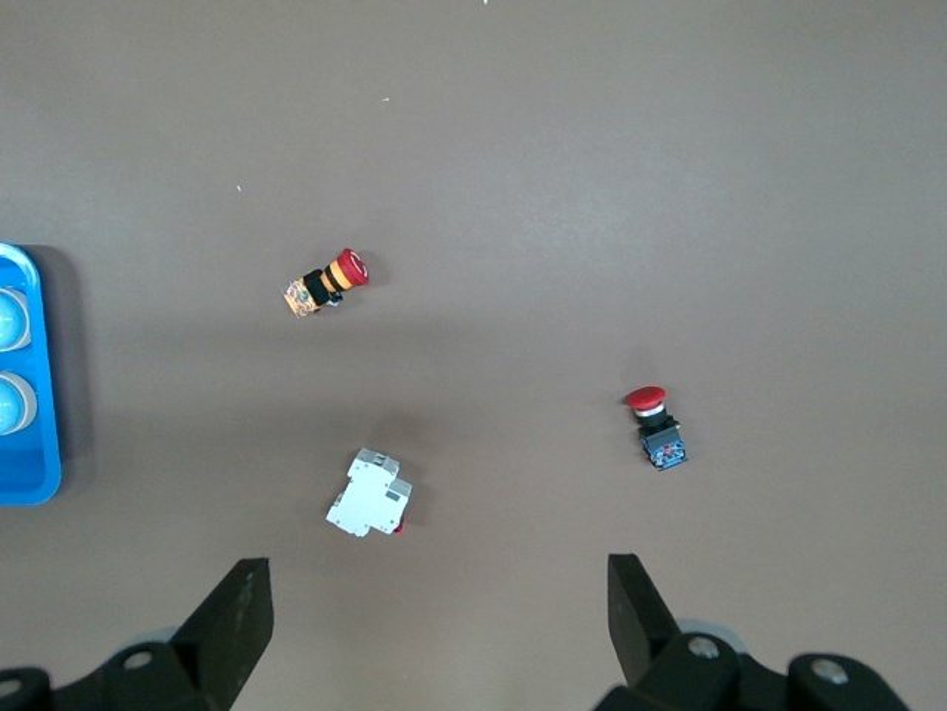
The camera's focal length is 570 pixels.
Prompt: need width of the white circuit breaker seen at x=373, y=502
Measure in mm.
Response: 60 mm

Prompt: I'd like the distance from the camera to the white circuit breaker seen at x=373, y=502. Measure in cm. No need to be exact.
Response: 57 cm

